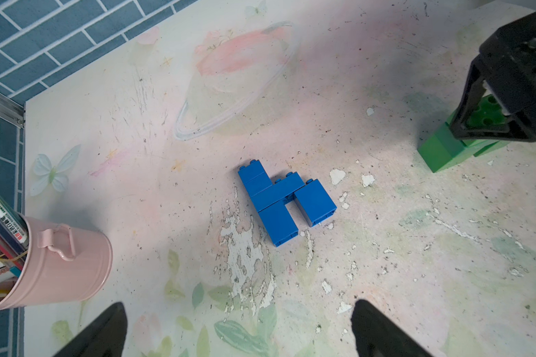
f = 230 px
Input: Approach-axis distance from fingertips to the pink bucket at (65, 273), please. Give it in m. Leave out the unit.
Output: 0.127
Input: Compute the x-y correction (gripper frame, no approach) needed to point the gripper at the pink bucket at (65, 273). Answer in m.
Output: left 0.200 / down 0.129
